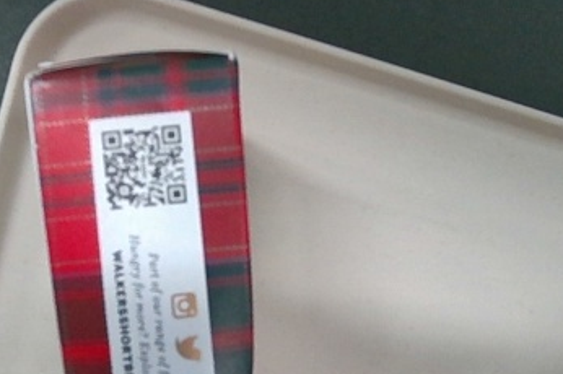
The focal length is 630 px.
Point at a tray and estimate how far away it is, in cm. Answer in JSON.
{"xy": [490, 282], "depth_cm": 24.1}
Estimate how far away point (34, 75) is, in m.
0.108
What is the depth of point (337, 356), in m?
0.235
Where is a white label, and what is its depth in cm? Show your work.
Position in the image: (144, 155)
Endpoints: (106, 311), (207, 301)
Size in pixels = √((207 - 106)² + (311 - 301)²) = 101 px
True size ≈ 1.8 cm
Depth = focal length × true size / size in pixels = 630 × 1.8 / 101 = 11.2 cm
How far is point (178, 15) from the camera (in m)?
0.215
